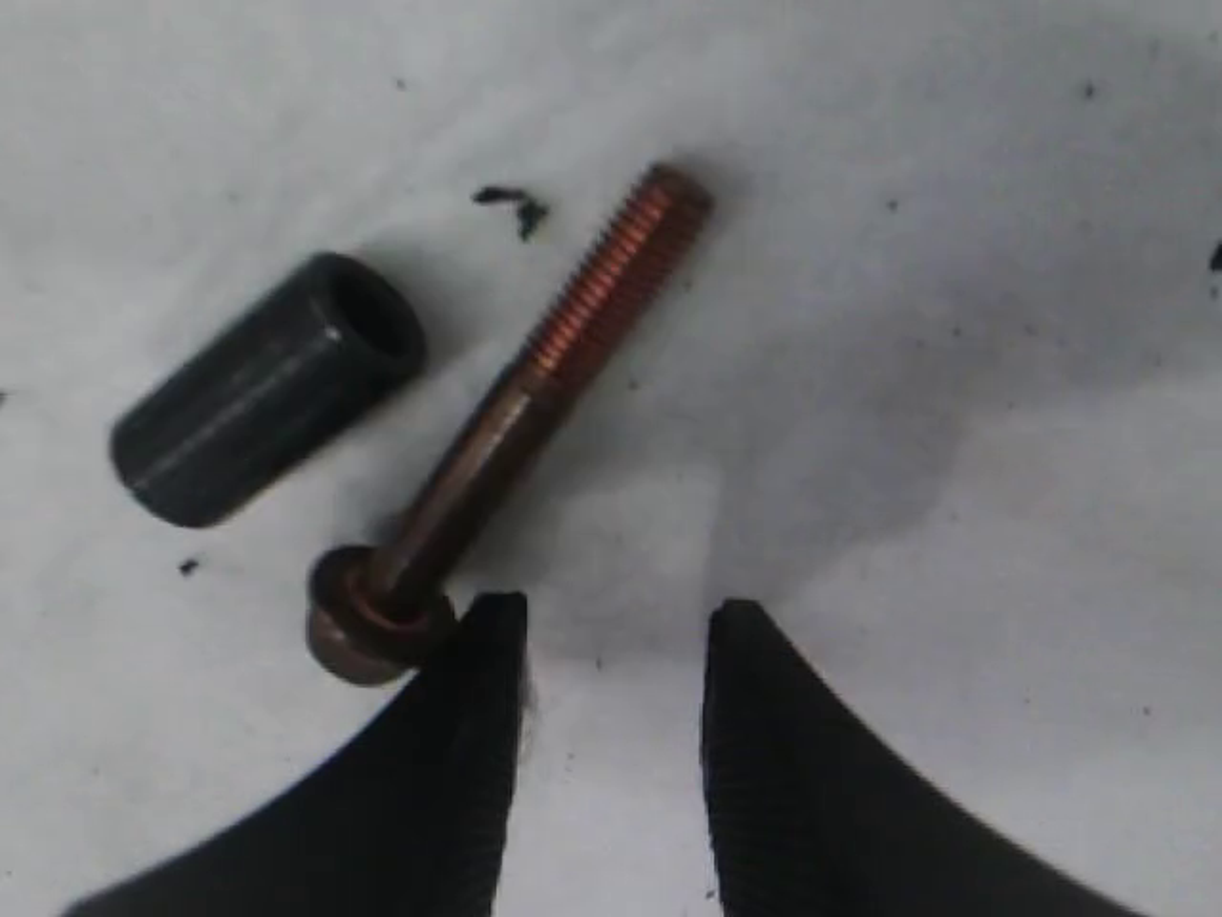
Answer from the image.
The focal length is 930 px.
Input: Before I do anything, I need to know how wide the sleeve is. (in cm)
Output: 1.6
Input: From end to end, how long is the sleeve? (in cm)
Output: 3.8
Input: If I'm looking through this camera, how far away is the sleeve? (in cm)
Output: 10.3
